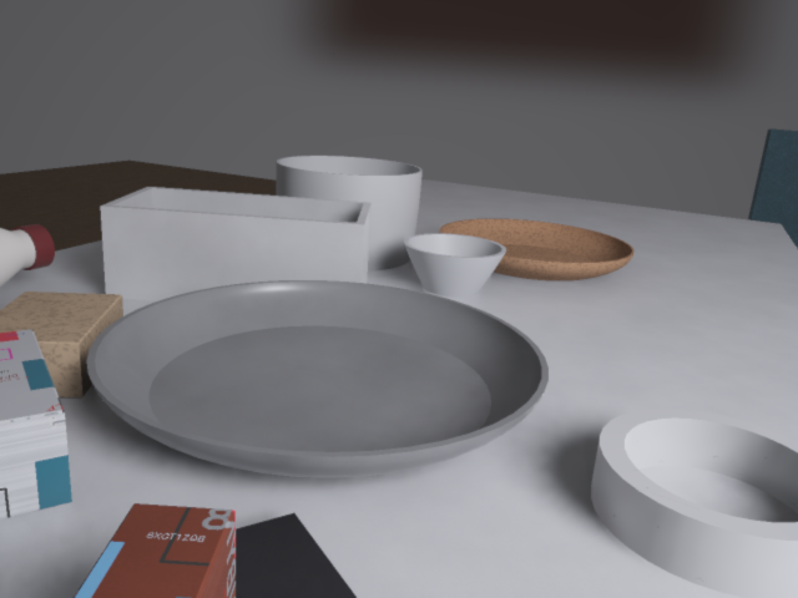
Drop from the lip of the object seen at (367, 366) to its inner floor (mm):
23 mm
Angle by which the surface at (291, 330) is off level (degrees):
2 degrees
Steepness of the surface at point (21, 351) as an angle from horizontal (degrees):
0 degrees
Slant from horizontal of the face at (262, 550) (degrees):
0 degrees
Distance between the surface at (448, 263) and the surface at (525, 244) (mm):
232 mm
